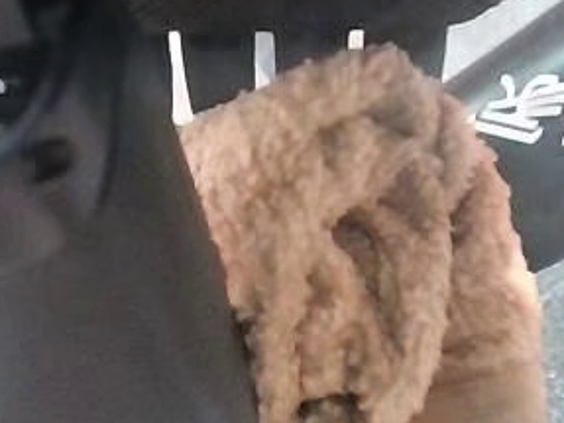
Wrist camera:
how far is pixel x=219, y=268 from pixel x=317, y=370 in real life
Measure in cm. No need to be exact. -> Close to 2 centimetres.
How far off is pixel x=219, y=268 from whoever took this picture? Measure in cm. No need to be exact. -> Pixel x=219, y=268 sits about 7 centimetres away.
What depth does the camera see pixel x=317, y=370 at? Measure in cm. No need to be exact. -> 8 centimetres from the camera.
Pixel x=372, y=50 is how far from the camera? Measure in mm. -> About 80 millimetres from the camera.
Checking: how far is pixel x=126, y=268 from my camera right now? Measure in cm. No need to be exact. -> Estimated at 6 centimetres.
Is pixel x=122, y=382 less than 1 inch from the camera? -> Nope.
